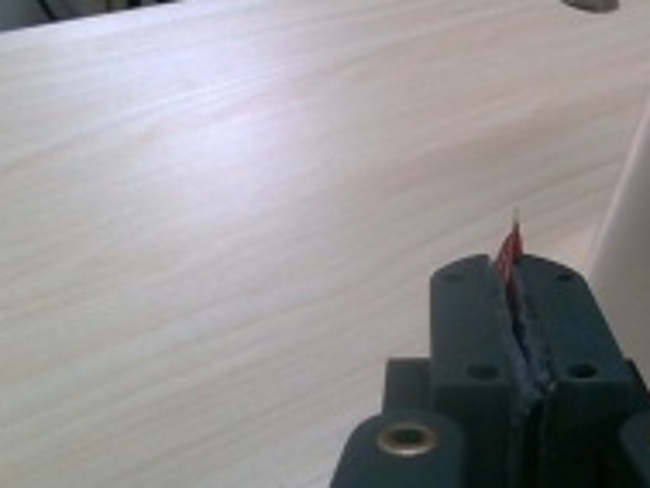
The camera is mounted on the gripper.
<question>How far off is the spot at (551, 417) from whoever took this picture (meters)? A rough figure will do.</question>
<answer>~0.08 m</answer>
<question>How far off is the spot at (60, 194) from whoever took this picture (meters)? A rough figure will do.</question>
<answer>~0.32 m</answer>
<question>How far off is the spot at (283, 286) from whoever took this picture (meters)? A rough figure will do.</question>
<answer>~0.29 m</answer>
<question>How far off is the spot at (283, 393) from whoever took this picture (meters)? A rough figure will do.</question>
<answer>~0.26 m</answer>
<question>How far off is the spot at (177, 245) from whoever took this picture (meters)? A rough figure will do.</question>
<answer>~0.31 m</answer>
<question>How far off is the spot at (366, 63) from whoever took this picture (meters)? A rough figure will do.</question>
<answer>~0.41 m</answer>
